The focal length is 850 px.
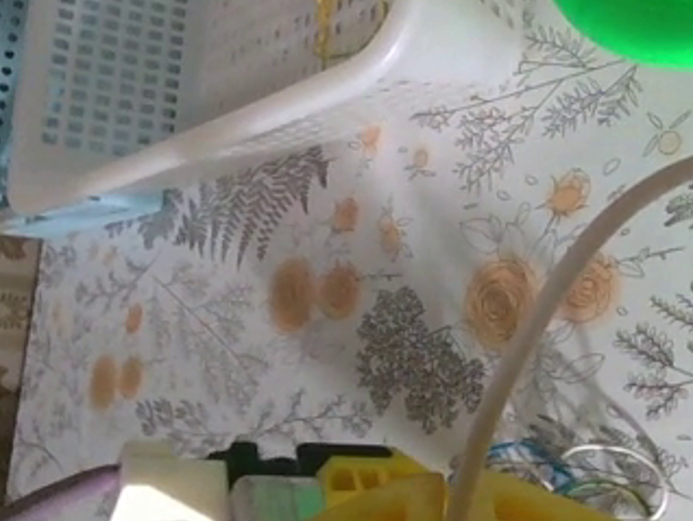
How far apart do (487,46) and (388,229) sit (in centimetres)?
11.9

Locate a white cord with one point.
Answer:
[591,229]

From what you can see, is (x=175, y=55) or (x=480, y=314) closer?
(x=480, y=314)

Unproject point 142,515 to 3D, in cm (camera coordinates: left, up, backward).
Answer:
(5.5, -6.9, -24.5)

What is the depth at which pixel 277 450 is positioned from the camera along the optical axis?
459 mm

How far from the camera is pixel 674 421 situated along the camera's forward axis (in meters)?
0.29

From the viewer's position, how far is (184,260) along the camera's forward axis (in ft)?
1.84

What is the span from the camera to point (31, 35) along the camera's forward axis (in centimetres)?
53.7

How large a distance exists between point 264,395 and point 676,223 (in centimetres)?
25.4

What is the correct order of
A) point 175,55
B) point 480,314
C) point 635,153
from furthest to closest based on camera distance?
point 175,55 > point 480,314 > point 635,153

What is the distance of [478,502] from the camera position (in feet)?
0.27

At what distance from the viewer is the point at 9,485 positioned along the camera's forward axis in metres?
0.71

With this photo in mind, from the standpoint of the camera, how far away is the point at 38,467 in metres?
0.68

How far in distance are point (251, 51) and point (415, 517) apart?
1.570ft

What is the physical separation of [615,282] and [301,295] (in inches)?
7.59

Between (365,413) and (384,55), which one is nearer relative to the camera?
(384,55)

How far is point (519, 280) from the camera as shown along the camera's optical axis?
13.77 inches

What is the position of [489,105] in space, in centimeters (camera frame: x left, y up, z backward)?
(-6.5, 7.0, -37.8)
